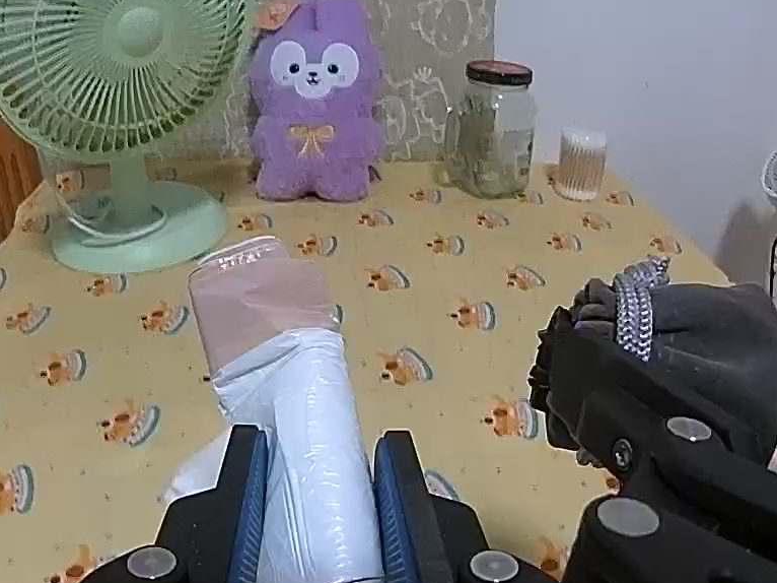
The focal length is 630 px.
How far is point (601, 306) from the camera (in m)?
0.128
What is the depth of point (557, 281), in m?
0.507
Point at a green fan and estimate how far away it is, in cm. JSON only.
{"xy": [113, 20], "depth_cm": 38.3}
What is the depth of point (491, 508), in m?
0.309
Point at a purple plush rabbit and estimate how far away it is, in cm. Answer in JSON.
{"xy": [315, 70], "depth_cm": 61.2}
